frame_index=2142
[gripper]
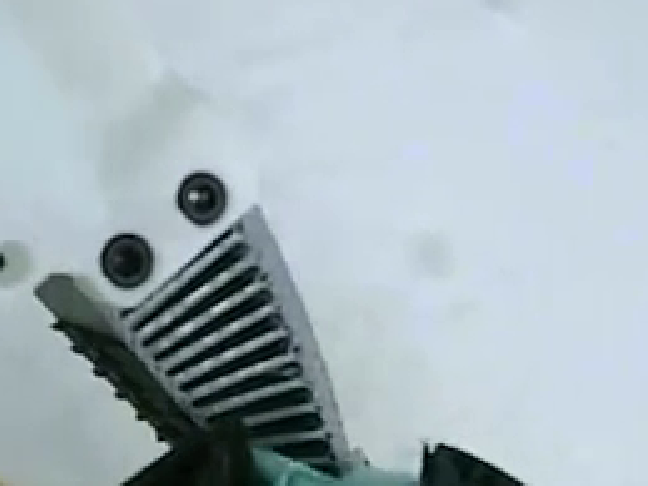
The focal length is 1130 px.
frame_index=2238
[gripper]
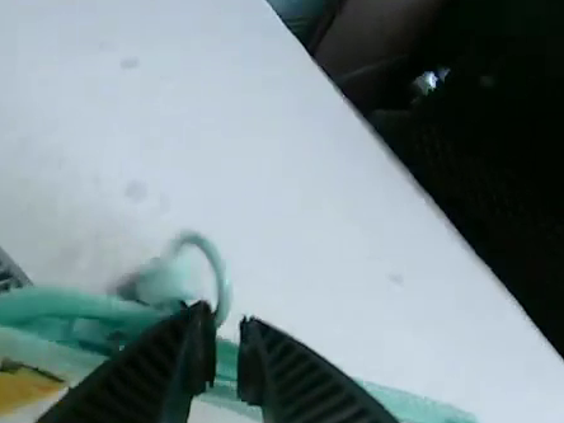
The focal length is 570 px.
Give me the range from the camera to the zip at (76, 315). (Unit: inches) It's roughly 5.7 in from the lens.
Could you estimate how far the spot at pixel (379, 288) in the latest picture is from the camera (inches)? Looks like 17.1 in.
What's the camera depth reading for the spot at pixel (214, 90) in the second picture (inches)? Its depth is about 17.5 in.
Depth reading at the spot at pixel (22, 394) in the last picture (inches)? The spot at pixel (22, 394) in the last picture sits about 6.0 in away.
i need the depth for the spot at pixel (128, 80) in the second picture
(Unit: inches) Maybe 16.2 in.
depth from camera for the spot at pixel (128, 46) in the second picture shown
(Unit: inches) I'd say 16.8 in.
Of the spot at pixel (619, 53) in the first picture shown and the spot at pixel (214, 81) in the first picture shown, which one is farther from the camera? The spot at pixel (619, 53) in the first picture shown, I'd say.
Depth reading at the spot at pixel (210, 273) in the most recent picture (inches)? Approximately 14.5 in.
